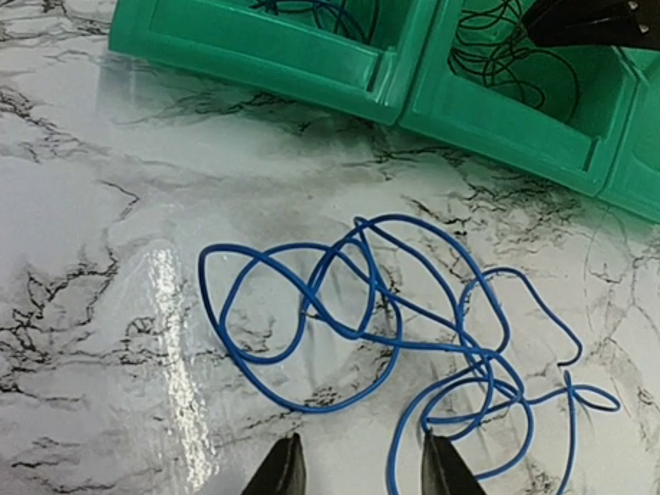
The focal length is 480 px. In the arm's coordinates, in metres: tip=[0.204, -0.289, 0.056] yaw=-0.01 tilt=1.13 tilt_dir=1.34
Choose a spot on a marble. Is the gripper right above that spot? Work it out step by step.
Marble: pixel (71, 406)
Where the gripper would land: (295, 476)
Offset right in the picture ≈ -0.068 m
Offset up in the picture ≈ 0.009 m
Picture right, in the arm's axes = (cos(yaw), sin(yaw)) = (cos(-0.01), sin(-0.01)) = (1.000, -0.010)
Picture up, in the arm's axes = (-sin(yaw), cos(yaw)) = (0.010, 1.000)
Move = offset right × picture right + offset up × picture up = -0.068 × (1.000, -0.010) + 0.009 × (0.010, 1.000) = (-0.068, 0.010) m
Goal = tip + move = (0.204, -0.289) + (-0.068, 0.010) = (0.136, -0.279) m
Length of the move = √((-0.068)² + 0.010²) = 0.069 m
Lined up (within 0.02 m)? 0.069 ≥ 0.02, so no
